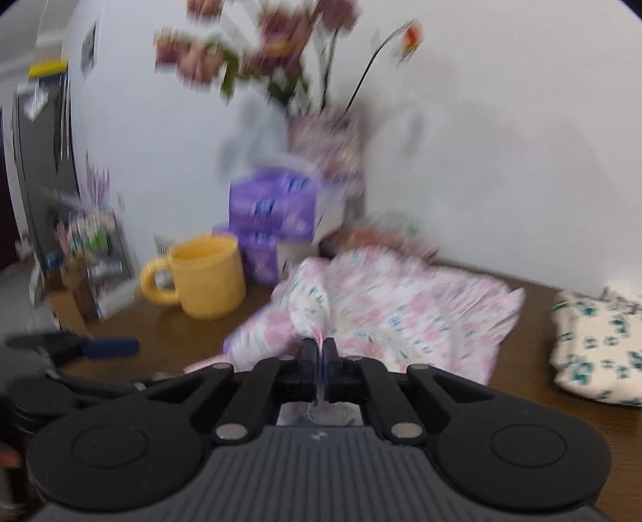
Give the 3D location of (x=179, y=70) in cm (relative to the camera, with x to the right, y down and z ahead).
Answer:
(-21.0, -29.7, 33.0)

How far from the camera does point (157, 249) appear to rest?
3.691 feet

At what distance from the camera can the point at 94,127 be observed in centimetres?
119.3

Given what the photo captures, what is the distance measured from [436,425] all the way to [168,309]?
0.40m

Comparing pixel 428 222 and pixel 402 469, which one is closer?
pixel 402 469

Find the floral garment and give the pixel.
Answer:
(401,308)

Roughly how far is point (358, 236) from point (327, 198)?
0.09m

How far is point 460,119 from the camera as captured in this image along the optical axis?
397 millimetres

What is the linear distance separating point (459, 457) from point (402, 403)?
2.3 centimetres

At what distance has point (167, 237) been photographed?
1.03 metres

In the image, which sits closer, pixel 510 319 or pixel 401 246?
pixel 510 319

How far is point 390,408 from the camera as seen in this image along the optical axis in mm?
64

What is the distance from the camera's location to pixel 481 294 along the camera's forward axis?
1.091 feet

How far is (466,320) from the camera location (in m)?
0.29

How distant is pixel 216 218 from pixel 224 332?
56.9 cm

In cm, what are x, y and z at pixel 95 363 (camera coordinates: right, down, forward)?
(-26.8, 10.7, 27.0)

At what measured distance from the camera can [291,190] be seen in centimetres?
35.9

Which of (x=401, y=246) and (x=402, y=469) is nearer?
(x=402, y=469)
